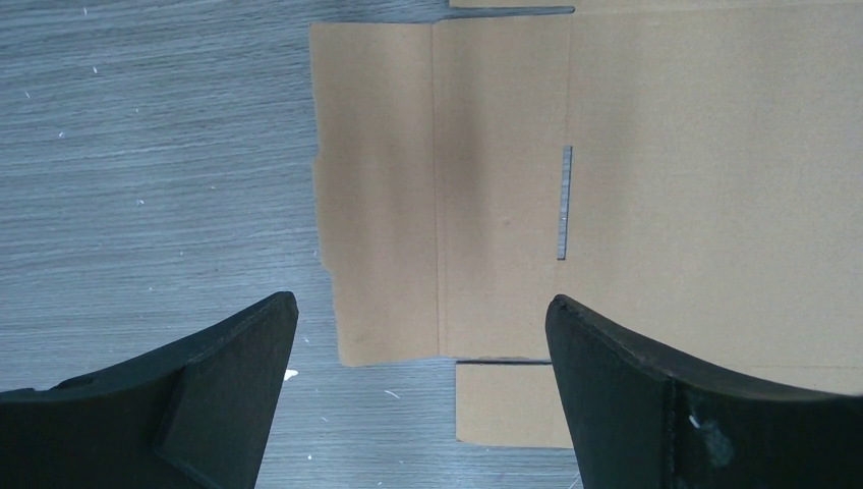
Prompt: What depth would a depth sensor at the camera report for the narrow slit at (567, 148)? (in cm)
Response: Roughly 21.9 cm from the viewpoint.

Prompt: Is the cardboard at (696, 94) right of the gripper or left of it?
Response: Right.

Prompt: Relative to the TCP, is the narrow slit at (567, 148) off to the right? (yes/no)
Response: yes

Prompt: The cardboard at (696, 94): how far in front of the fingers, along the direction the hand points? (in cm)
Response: About 10.7 cm along the axis.

